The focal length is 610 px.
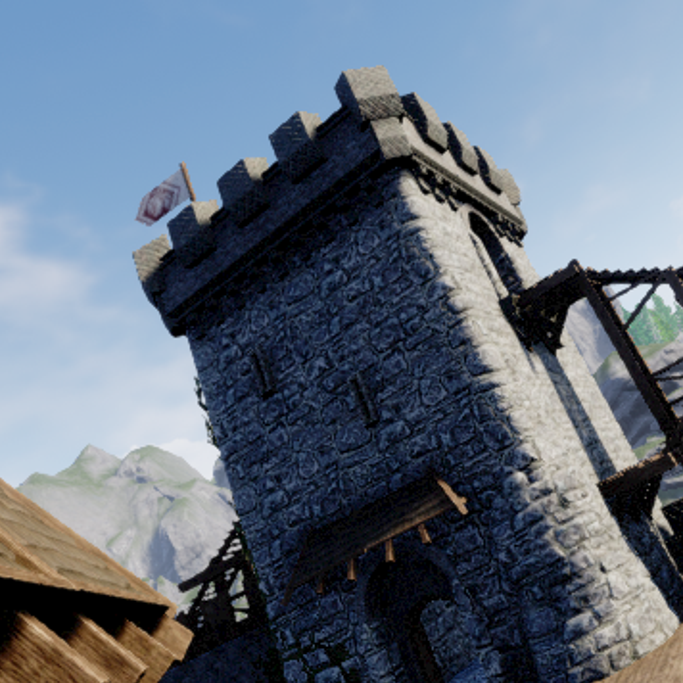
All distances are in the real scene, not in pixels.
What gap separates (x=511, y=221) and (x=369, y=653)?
16.0 m

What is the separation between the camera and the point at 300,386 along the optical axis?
19351 mm

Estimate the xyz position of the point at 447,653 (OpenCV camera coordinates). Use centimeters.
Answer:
(378, 1050, 2159)

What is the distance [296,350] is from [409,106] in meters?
8.81

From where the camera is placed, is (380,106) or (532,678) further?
(380,106)

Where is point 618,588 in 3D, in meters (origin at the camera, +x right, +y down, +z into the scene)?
(6.26, 5.52, 13.47)

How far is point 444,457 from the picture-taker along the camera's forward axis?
638 inches

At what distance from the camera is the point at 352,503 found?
17.9 metres

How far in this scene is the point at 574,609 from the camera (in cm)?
1367

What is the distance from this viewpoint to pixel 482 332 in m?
16.1

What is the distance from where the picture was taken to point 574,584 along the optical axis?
13758 mm

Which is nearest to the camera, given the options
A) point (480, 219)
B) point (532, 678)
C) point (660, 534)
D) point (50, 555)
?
point (50, 555)

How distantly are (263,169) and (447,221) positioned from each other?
6558 millimetres

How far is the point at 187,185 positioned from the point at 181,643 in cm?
2091

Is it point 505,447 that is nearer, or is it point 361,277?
point 505,447

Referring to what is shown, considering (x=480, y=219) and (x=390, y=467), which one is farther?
(x=480, y=219)

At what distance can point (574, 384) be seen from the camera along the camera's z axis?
20388 millimetres

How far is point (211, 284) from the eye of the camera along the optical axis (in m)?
21.4

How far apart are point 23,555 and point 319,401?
1504 centimetres

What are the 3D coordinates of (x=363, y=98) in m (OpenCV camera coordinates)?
(0.70, -7.16, 17.61)

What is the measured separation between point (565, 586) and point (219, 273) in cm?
1399

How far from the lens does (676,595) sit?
623 inches

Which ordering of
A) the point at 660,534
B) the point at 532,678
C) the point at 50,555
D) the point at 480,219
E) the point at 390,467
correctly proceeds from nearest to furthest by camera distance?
the point at 50,555 → the point at 532,678 → the point at 390,467 → the point at 660,534 → the point at 480,219
